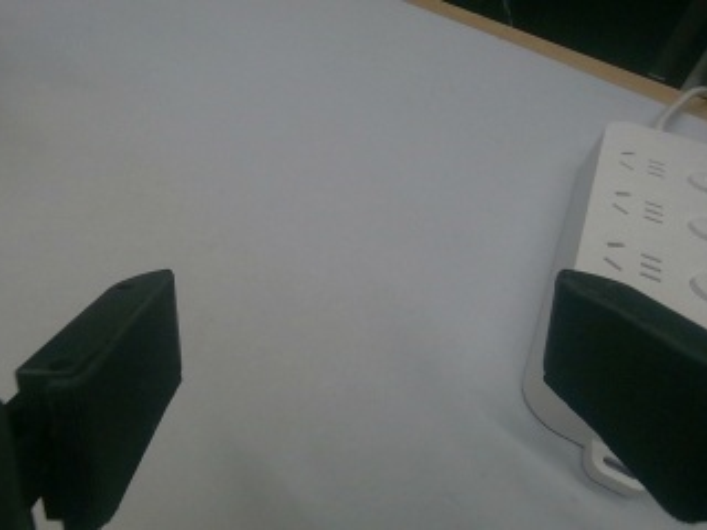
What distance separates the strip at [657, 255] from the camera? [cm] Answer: Approximately 21.0 cm.
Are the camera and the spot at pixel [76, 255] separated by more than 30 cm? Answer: no
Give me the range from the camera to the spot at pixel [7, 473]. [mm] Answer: Estimated at 47 mm.
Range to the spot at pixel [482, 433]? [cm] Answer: I'd say 17.6 cm.
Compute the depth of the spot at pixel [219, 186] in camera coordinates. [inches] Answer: Roughly 9.9 in.
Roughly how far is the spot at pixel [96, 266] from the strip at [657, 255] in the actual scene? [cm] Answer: About 23.8 cm, straight-line.
